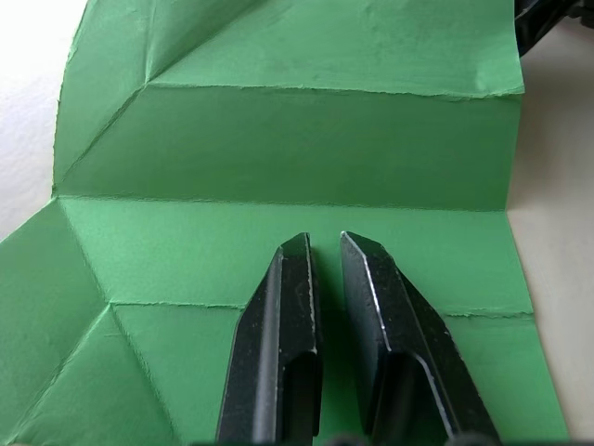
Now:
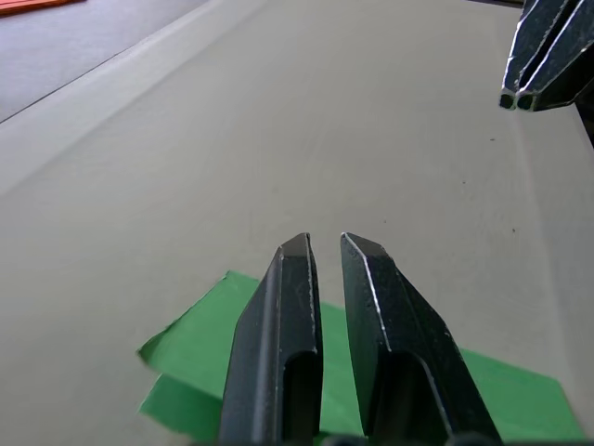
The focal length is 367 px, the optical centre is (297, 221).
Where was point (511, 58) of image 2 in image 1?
moved
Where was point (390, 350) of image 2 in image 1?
on the gripper
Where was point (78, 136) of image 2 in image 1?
out of view
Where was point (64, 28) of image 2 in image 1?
out of view
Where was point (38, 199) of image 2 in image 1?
out of view
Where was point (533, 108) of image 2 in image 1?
moved
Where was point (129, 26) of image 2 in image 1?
out of view
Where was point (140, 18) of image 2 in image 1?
out of view
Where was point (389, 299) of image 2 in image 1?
on the gripper
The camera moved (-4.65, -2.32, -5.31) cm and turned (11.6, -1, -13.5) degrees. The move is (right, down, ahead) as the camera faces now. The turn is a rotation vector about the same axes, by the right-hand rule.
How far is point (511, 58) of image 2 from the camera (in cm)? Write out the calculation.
In image 1: it moved, so can't triangulate
Estimated depth ≈ 10.1 cm
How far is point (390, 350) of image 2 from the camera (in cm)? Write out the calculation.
In image 1: it moves with the camera, so can't triangulate
Estimated depth ≈ 6.0 cm
